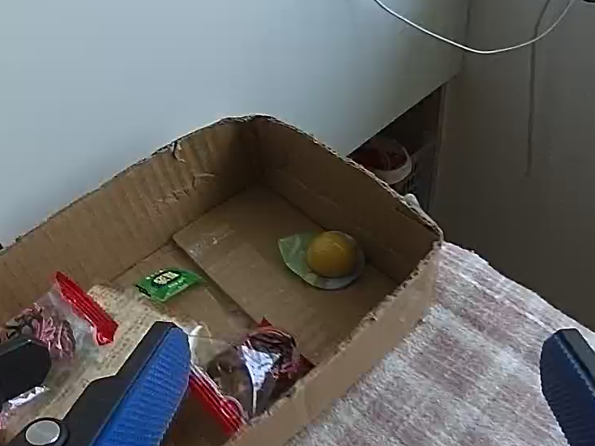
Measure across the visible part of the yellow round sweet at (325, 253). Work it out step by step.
Actual size: about 3.0 cm
Edges: (306, 253), (357, 253)
Apparent size = 357 - 306 = 51 px
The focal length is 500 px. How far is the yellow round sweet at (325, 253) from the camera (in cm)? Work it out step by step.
Distance from the camera = focal length * actual size / apparent size = 500 * 3.0 / 51 = 29.4 cm
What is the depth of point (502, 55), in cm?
64.4
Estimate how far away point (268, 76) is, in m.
0.42
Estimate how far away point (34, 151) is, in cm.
27.4
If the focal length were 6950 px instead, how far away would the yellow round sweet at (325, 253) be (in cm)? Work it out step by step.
Distance from the camera = focal length * actual size / apparent size = 6950 * 3.0 / 51 = 408.8 cm
